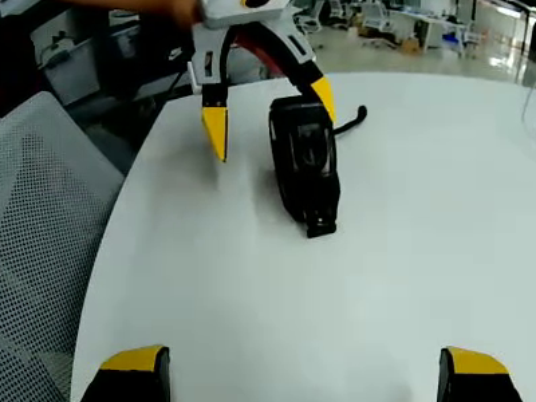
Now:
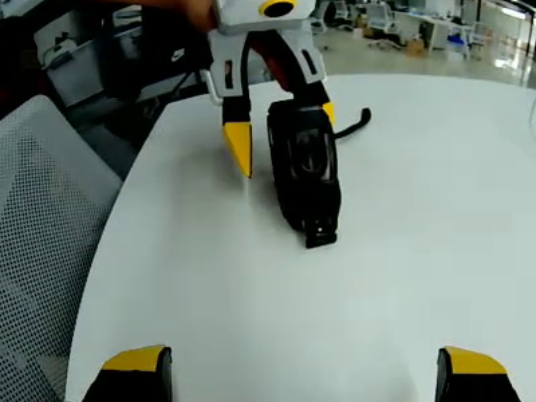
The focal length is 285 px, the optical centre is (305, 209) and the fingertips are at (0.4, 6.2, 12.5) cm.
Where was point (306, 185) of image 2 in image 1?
[306, 177]
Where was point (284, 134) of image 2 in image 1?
[286, 128]
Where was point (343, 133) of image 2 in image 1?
[341, 129]
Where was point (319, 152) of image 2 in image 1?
[319, 146]
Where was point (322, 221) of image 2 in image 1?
[322, 212]
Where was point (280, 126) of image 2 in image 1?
[282, 121]
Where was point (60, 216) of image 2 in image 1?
[64, 210]
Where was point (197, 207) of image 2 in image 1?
[198, 200]
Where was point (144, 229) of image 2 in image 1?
[145, 225]
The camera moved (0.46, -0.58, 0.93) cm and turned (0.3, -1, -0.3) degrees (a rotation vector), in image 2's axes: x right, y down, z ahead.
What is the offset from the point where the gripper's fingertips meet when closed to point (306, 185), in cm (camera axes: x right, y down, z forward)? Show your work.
Same point in image 1: (306, 177)
Lens distortion: small
With the camera's turn undone = (306, 177) rotated by (-0.3, 1, 0.3) degrees = (311, 179)
Parallax in y = 179 - 185 = -6 px, too small to triangulate
Depth ≈ 19.8 cm
Right of the camera = (x - centre x) · depth / focal length = (306 - 305) · 19.8 / 285 = 0.1 cm
Down from the camera = (y - centre y) · depth / focal length = (185 - 209) · 19.8 / 285 = -1.7 cm
Offset = (right, down, depth) - fingertips = (0.1, -1.7, 19.8) - (0.4, 6.2, 12.5) = (-0.3, -7.9, 7.3) cm
Between the fingers? no
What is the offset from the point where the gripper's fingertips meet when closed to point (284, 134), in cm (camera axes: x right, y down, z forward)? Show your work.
Same point in image 1: (286, 128)
Lens distortion: small
With the camera's turn undone = (286, 128) rotated by (-0.3, 1, 0.3) degrees = (291, 130)
Parallax in x = 291 - 284 = 7 px, too small to triangulate
Depth ≈ 19.1 cm
Right of the camera ≈ -1.4 cm
Down from the camera ≈ -5.2 cm
Offset = (right, down, depth) - fingertips = (-1.4, -5.2, 19.1) - (0.4, 6.2, 12.5) = (-1.8, -11.4, 6.6) cm
Between the fingers? no
